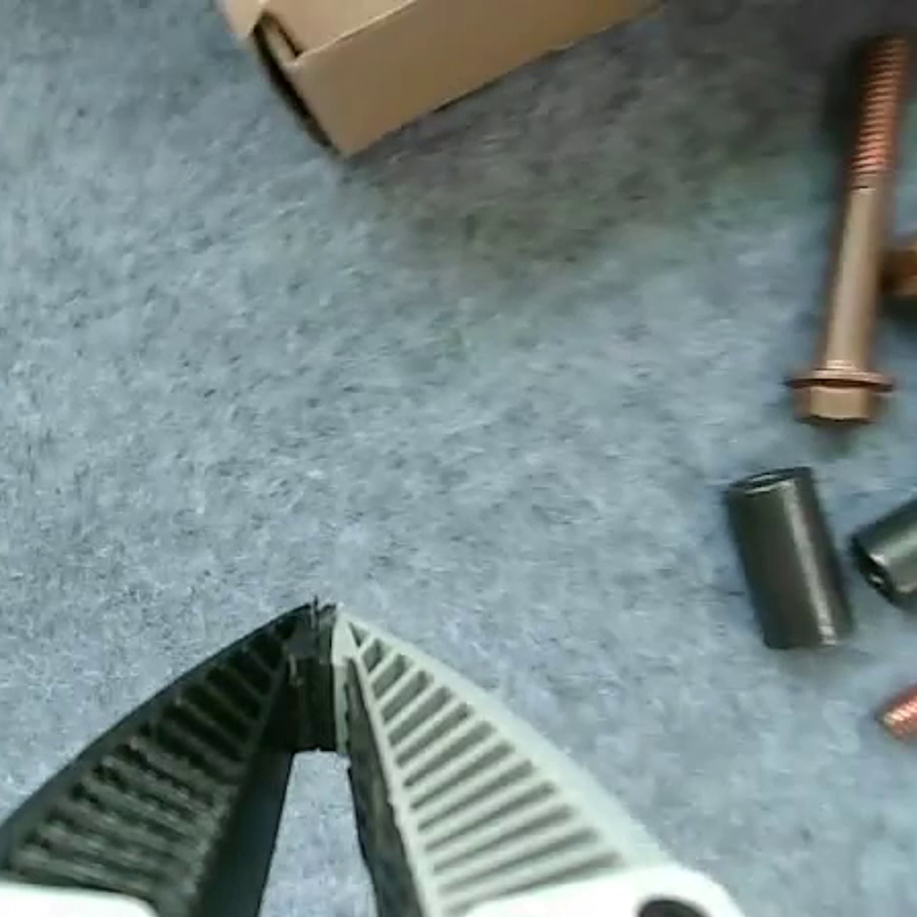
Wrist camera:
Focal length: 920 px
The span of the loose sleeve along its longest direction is 0.034 m.
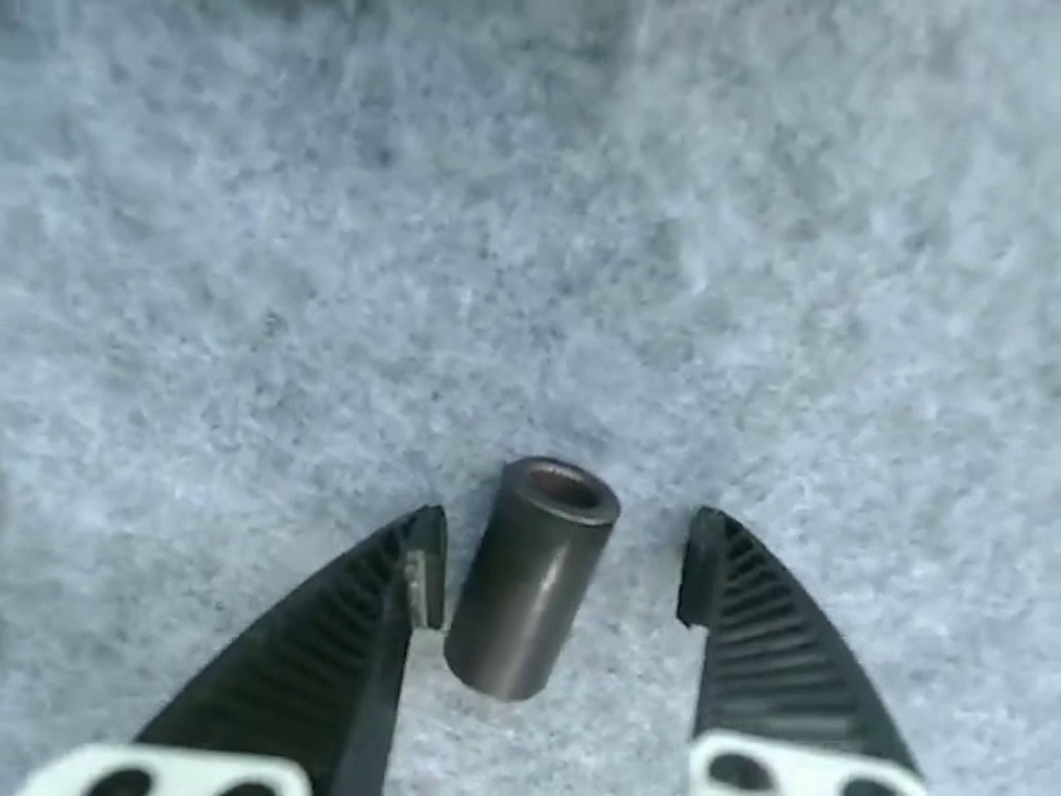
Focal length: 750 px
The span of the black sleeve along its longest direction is 0.039 m.
